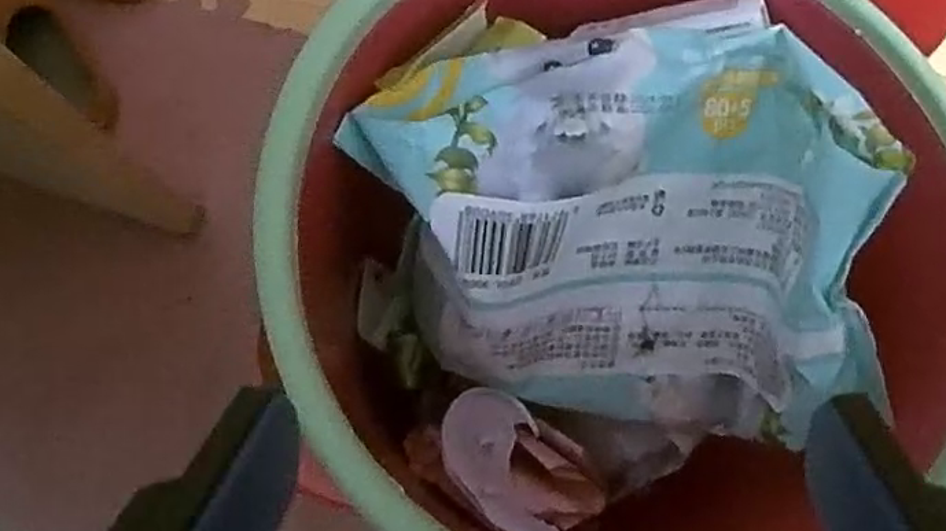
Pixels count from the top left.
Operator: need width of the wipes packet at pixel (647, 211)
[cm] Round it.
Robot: 15 cm.
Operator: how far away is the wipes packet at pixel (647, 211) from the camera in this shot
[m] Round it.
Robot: 0.30 m.
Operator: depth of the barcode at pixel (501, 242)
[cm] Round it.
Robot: 27 cm.
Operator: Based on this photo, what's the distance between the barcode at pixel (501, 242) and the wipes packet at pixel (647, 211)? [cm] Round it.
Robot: 6 cm.
